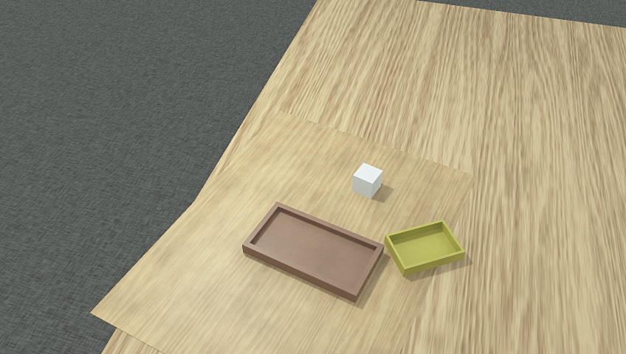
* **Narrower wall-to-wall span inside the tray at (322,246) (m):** 0.08
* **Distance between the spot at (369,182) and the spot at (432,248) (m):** 0.14
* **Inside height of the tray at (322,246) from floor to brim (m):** 0.01
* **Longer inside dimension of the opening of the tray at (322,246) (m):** 0.16
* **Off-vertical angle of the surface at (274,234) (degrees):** 90
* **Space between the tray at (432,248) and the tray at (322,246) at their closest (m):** 0.01
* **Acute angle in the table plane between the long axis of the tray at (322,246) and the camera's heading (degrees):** 62
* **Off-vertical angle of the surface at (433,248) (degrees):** 90
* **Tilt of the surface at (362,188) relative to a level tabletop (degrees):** 90
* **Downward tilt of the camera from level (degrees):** 44
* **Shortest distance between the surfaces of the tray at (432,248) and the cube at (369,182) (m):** 0.09
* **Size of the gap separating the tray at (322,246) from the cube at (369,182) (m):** 0.09
